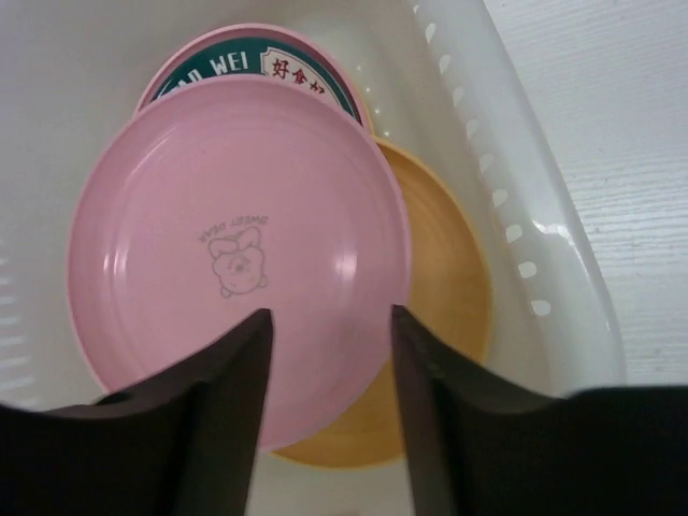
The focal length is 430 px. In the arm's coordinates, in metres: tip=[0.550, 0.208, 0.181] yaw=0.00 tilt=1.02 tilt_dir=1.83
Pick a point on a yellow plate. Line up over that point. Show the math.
Yellow plate: at (449, 300)
Going straight down, the gripper lands at: (421, 309)
Error right in the picture ≈ 0.024 m
Error up in the picture ≈ 0.006 m
Picture right, in the arm's axes = (cos(yaw), sin(yaw)) = (cos(0.00), sin(0.00)) = (1.000, 0.000)
Picture up, in the arm's axes = (-sin(yaw), cos(yaw)) = (0.000, 1.000)
Move = error right * picture right + error up * picture up = 0.024 * (1.000, 0.000) + 0.006 * (0.000, 1.000) = (0.024, 0.006) m
Goal = tip + move = (0.550, 0.208) + (0.024, 0.006) = (0.574, 0.214) m
Distance to move = sqrt(0.024^2 + 0.006^2) = 0.025 m
Lined up to begin with (within 0.02 m)? 0.025 >= 0.02, so no
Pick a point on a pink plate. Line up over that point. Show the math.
Pink plate: at (242, 196)
Going straight down, the gripper lands at: (421, 309)
Error right in the picture ≈ -0.079 m
Error up in the picture ≈ 0.064 m
Picture right, in the arm's axes = (cos(yaw), sin(yaw)) = (cos(0.00), sin(0.00)) = (1.000, 0.000)
Picture up, in the arm's axes = (-sin(yaw), cos(yaw)) = (0.000, 1.000)
Move = error right * picture right + error up * picture up = -0.079 * (1.000, 0.000) + 0.064 * (0.000, 1.000) = (-0.079, 0.064) m
Goal = tip + move = (0.550, 0.208) + (-0.079, 0.064) = (0.471, 0.272) m
Distance to move = sqrt((-0.079)^2 + 0.064^2) = 0.102 m
Lined up to begin with (within 0.02 m)? 0.102 >= 0.02, so no
